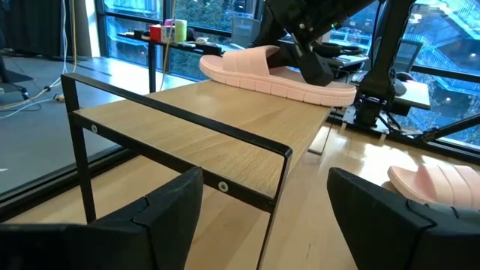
How far from the camera would you say the pink slide at (271, 82) is (m)? Tell me briefly.
Somewhere near 0.348 m.
What is the lateral distance, with direction, from the gripper tips to the pink slide at (271, 82) (m)? Tell me briefly.
Maybe 0.030 m to the right.
In the eye-in-hand camera, how far vertically is the pink slide at (271, 82) from the gripper's approach line (m)? Answer in a sentence.
The pink slide at (271, 82) is 0.010 m up.
What is the distance that the fingertips are from the light wooden top board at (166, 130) (m)? Answer in a sentence.
I'd put it at 0.129 m.
Would the gripper still be short of the wide strap at (244, 61) after advancing 0.6 m in the direction it points?
no
